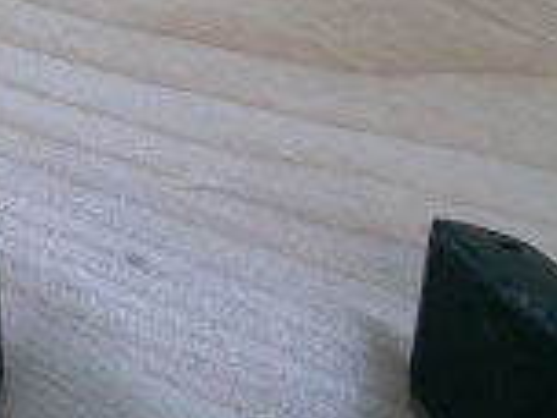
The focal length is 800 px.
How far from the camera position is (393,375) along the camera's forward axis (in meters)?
0.114

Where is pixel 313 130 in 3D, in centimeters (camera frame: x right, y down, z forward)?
(0.5, -1.3, 13.5)

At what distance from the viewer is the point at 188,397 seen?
10.8cm

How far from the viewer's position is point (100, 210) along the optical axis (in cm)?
12.1

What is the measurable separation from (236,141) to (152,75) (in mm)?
19

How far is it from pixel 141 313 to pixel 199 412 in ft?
0.055

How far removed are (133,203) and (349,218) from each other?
0.034 meters

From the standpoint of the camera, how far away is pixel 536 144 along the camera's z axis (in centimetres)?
14.0

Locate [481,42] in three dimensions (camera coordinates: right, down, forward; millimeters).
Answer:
(35, -29, 150)

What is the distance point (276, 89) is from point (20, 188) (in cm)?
4.6

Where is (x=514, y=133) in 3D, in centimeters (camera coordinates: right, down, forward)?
(3.8, -1.2, 14.0)

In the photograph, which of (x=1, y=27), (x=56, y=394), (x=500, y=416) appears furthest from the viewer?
(x=1, y=27)

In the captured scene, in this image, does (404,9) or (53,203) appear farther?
(404,9)

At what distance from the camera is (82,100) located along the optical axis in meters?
0.131

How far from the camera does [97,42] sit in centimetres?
13.8

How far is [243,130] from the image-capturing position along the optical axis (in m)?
0.133

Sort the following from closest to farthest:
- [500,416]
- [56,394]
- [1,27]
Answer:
[500,416] < [56,394] < [1,27]

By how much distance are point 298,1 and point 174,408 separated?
79 millimetres

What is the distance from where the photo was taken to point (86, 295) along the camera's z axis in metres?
0.113

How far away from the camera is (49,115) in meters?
0.129

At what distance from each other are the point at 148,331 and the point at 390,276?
3.7cm

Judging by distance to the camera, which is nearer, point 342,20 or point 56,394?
point 56,394

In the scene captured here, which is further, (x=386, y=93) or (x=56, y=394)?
(x=386, y=93)
